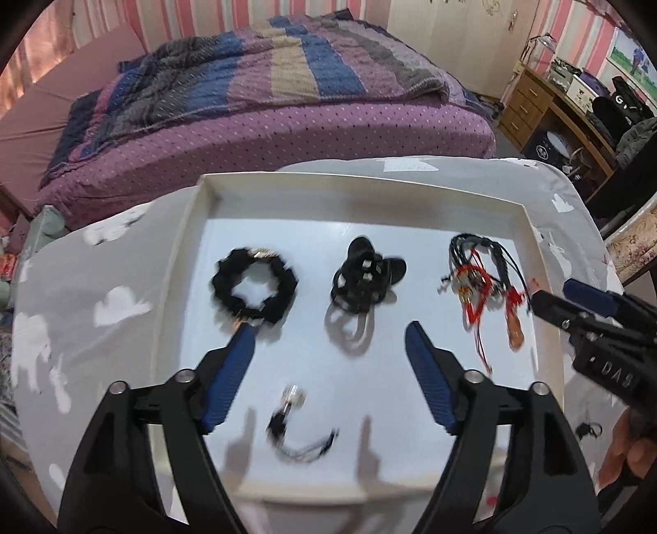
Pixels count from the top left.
- Is the white tray at (x=530, y=222) located more distant from the camera compared to the spot at (x=518, y=397)?
A: Yes B: No
- A: Yes
- how far away is the white tray at (x=530, y=222) from the black scrunchie at (x=255, y=288)
A: 10.9 inches B: 16.9 inches
- A: 10.9 inches
- What's the depth to the black scrunchie at (x=255, y=288)?
A: 3.0 inches B: 4.7 inches C: 11.9 inches D: 7.5 inches
- D: 7.5 inches
- What's the distance to the spot at (x=503, y=200) from the camera position?
A: 8.3 inches B: 4.1 inches C: 2.1 inches D: 16.6 inches
- A: 8.3 inches
